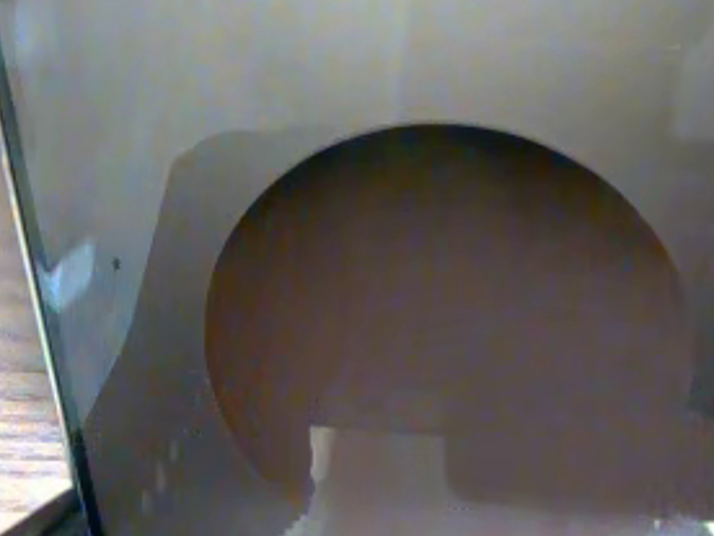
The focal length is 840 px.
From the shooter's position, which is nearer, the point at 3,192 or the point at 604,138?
the point at 604,138

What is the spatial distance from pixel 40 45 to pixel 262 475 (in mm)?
50

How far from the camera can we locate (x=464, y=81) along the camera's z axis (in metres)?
0.077

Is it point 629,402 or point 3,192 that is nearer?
point 629,402

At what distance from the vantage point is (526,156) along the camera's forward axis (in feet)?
0.262

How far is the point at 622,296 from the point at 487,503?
0.029 meters

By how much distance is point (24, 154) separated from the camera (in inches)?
3.48

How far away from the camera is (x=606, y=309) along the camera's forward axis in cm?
8.5

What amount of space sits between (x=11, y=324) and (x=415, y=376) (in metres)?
0.055

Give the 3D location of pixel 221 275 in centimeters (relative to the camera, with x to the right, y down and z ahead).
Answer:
(-1.4, 0.1, 9.0)

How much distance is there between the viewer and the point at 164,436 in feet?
0.317

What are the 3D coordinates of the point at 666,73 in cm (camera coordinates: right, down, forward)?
(2.8, -1.8, 7.4)

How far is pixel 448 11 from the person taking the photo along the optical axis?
0.075 m

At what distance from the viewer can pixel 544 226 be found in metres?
0.083

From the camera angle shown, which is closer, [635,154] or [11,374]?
[635,154]

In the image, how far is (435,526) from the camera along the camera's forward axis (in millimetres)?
98

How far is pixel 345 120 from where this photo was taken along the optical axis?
0.266ft

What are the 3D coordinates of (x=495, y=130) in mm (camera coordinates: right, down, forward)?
(13, -13, 79)

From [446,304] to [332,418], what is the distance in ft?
0.061

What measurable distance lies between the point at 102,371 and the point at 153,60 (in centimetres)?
3.4
